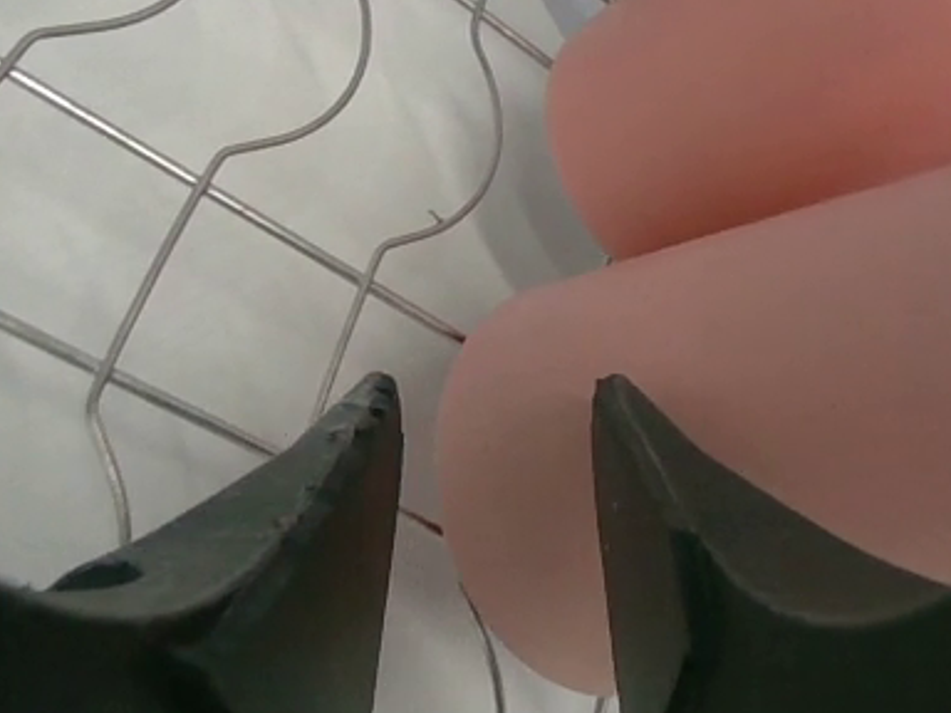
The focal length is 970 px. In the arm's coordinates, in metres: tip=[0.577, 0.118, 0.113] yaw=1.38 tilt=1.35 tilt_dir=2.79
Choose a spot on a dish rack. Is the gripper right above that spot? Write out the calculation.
Dish rack: at (142, 8)
Where the gripper would land: (271, 489)
Offset right in the picture ≈ -0.047 m
Offset up in the picture ≈ 0.111 m
Picture right, in the arm's axes = (cos(yaw), sin(yaw)) = (cos(1.38), sin(1.38)) = (0.190, 0.982)
Picture up, in the arm's axes = (-sin(yaw), cos(yaw)) = (-0.982, 0.190)
Move = offset right × picture right + offset up × picture up = -0.047 × (0.190, 0.982) + 0.111 × (-0.982, 0.190) = (-0.118, -0.025) m
Goal = tip + move = (0.577, 0.118) + (-0.118, -0.025) = (0.459, 0.093) m
Distance to move = √((-0.118)² + (-0.025)²) = 0.121 m
Lined up (within 0.02 m)? 0.121 ≥ 0.02, so no
